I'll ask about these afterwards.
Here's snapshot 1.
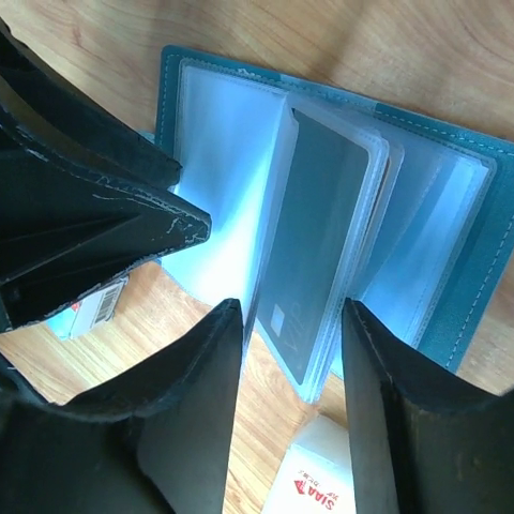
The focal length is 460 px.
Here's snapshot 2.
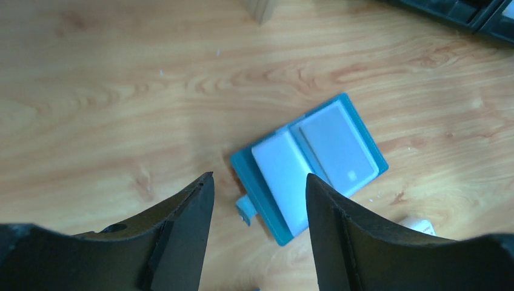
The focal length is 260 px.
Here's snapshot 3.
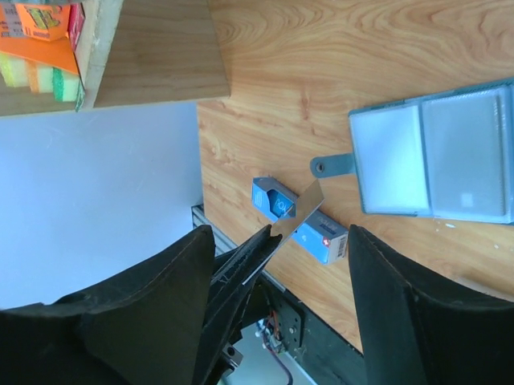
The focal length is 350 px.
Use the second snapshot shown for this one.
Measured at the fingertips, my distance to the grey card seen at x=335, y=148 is 16 centimetres.
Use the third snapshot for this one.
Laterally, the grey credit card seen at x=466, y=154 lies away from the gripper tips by 14 centimetres to the right.
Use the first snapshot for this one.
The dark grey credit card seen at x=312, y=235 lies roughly 3 centimetres from the fingertips.
